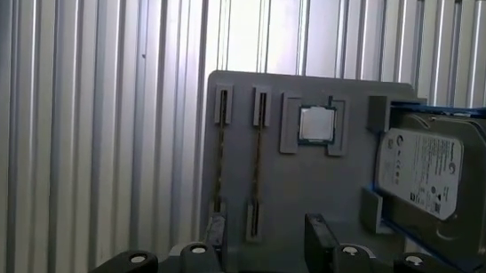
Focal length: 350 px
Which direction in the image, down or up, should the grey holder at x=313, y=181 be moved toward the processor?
Up.

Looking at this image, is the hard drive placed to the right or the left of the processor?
Right.

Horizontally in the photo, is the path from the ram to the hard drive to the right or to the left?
Right.

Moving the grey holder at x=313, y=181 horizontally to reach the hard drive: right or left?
Right.

